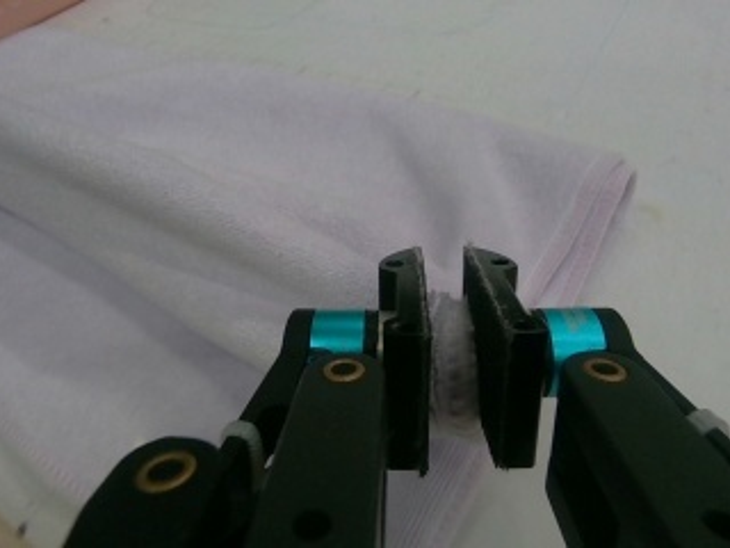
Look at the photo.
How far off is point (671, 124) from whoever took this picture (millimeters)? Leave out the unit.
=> 210
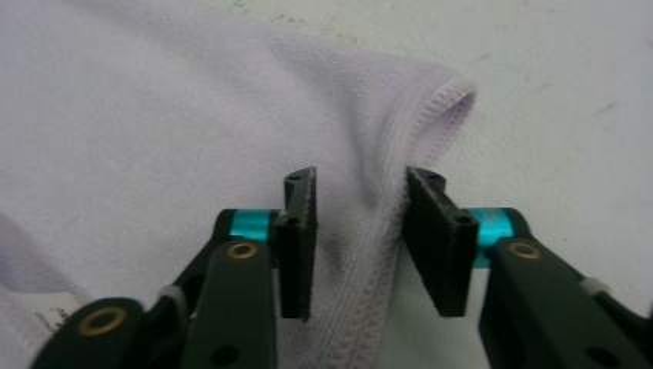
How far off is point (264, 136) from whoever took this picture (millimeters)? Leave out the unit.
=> 121
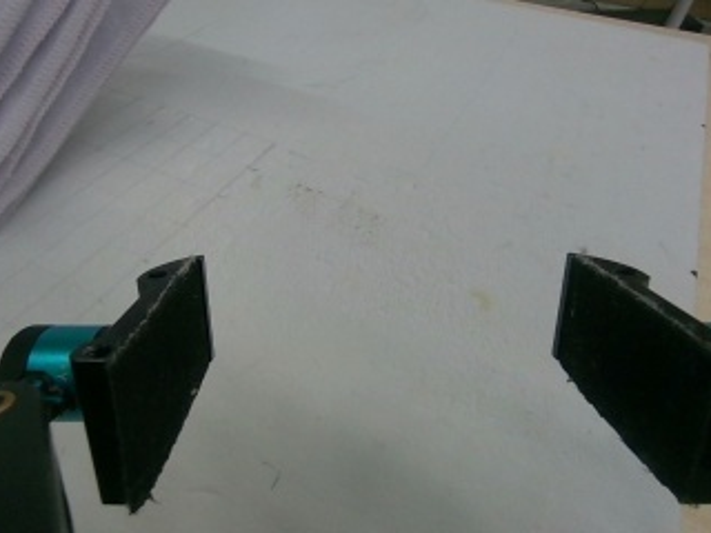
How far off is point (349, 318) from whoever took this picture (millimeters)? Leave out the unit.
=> 177
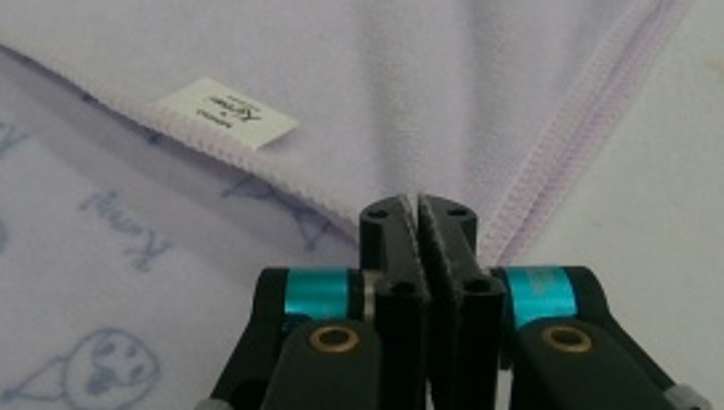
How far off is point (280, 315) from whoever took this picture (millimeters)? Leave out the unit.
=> 81
